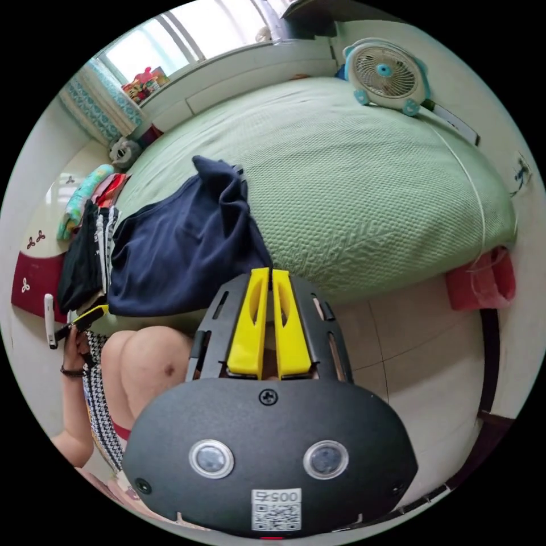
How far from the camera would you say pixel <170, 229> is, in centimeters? 29.3 centimeters.
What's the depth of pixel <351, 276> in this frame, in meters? 0.212 meters.
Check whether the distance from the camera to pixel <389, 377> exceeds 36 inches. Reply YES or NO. NO.
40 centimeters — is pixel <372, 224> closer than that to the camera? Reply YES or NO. YES.
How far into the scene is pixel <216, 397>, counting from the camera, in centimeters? 4.5 centimeters.
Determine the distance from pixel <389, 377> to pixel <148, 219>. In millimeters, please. 1049 millimeters.
